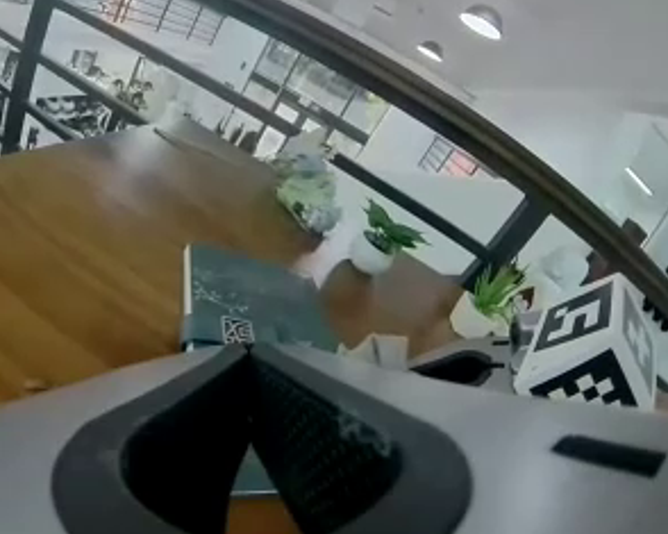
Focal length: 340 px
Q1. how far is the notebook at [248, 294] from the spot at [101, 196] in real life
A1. 6.9 inches.

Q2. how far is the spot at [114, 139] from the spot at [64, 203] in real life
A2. 6.7 inches.

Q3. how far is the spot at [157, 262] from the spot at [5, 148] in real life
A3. 44.3 inches.

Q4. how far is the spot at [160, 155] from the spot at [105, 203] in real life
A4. 6.2 inches.

